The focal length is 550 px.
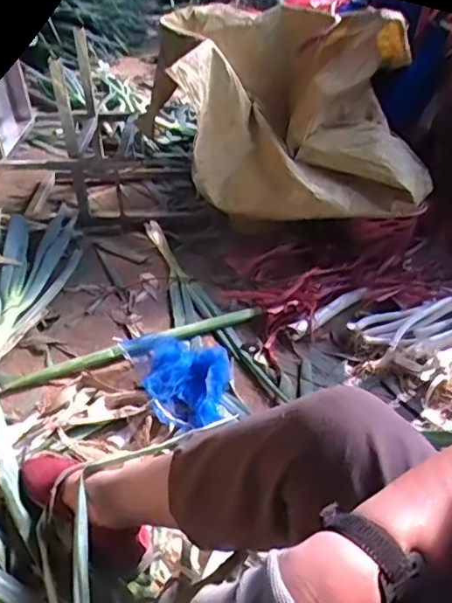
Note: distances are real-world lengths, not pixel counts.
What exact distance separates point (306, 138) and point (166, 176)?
55.3cm

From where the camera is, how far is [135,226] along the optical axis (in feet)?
4.981

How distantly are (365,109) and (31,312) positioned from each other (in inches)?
36.57

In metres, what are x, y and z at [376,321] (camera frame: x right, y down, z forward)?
(0.334, 0.044, 1.212)

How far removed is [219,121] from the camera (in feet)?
4.337

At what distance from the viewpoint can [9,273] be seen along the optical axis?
1207 mm

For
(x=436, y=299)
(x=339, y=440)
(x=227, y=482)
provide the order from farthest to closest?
(x=436, y=299) → (x=227, y=482) → (x=339, y=440)

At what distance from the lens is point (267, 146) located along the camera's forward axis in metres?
1.285

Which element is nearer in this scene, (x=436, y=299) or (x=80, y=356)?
(x=80, y=356)

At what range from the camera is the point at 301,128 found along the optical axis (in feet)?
4.328

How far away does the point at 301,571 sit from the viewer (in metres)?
0.328

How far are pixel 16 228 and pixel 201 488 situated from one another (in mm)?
928

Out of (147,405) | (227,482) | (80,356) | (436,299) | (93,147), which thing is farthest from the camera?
(93,147)

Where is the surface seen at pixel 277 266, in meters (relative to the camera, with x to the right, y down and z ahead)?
(0.134, -0.092, 1.424)

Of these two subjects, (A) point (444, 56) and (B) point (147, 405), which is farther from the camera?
(A) point (444, 56)

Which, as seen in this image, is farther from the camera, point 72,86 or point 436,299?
point 72,86

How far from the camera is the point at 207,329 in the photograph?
47.07 inches

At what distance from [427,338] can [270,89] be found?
2.316ft

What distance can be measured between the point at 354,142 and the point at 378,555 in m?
1.072

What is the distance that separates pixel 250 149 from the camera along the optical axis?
1317mm

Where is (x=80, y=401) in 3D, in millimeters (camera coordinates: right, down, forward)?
(-268, 185, 1019)

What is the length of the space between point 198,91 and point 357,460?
0.919 metres

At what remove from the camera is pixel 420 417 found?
1.048 metres
